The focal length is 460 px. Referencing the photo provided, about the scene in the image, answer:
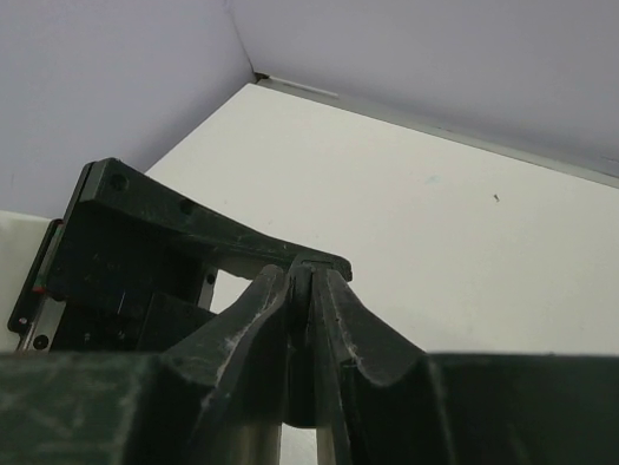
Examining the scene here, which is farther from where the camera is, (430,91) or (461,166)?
(430,91)

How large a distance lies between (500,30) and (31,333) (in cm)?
53.5

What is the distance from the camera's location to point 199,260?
238mm

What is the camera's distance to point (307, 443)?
442 mm

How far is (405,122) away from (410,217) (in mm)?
186

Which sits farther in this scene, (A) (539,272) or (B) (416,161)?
(B) (416,161)

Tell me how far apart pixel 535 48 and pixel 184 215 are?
46.8cm

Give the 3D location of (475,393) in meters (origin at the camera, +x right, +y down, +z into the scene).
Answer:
(0.011, 0.011, 0.032)

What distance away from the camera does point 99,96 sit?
70.0cm

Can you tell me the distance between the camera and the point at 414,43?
1.967ft

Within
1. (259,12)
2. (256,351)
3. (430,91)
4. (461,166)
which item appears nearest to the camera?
(256,351)

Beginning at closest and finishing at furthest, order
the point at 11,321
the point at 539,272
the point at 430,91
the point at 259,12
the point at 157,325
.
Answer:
the point at 11,321, the point at 157,325, the point at 539,272, the point at 430,91, the point at 259,12

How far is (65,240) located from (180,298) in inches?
2.62

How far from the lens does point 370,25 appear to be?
0.625 metres

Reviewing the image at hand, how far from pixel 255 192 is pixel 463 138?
305mm

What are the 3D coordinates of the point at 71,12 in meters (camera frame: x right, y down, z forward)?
(-0.330, -0.304, 0.625)

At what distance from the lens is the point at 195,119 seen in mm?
852

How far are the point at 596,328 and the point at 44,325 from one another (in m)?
0.458

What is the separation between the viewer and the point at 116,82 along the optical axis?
71.2 centimetres

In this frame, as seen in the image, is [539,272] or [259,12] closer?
[539,272]

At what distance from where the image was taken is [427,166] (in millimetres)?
621

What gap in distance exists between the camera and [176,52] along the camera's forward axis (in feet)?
2.519

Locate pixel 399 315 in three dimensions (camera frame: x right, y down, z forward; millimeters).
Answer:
(96, 89, 499)
